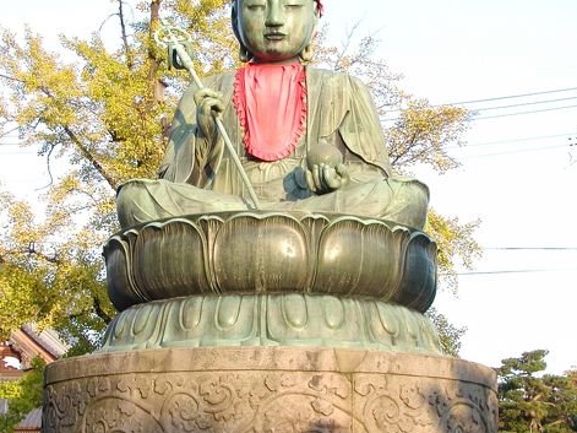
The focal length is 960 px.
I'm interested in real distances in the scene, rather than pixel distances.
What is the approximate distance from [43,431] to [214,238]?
151 centimetres

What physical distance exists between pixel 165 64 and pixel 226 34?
39.1 inches

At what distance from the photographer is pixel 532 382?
35447mm

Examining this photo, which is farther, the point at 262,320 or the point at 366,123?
the point at 366,123

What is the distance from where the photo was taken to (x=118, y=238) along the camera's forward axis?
5.59 meters

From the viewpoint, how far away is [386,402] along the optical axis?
477 centimetres

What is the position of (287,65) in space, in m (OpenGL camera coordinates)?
(-0.01, 1.10, -7.08)

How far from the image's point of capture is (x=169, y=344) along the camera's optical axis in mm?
5018

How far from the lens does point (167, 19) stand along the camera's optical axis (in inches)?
568

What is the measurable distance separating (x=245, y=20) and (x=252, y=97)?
0.58 meters

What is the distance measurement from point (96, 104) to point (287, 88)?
7142 millimetres

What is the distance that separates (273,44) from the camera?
6977 millimetres

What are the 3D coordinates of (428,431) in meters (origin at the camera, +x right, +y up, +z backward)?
(0.70, -1.08, -4.85)

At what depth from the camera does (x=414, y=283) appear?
17.9 ft

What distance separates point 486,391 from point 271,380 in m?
1.40

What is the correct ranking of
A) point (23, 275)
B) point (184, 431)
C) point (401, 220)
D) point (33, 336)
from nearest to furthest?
point (184, 431) → point (401, 220) → point (23, 275) → point (33, 336)

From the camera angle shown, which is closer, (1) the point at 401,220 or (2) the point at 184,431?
(2) the point at 184,431

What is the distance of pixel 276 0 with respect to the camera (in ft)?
22.7

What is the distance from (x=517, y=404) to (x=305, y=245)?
31505 millimetres

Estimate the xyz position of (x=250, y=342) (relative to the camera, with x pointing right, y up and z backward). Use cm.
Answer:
(-19, -64, -488)

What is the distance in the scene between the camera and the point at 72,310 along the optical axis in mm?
13065

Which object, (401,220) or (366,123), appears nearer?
(401,220)

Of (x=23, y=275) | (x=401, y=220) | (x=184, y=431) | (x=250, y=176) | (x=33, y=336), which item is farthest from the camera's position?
(x=33, y=336)
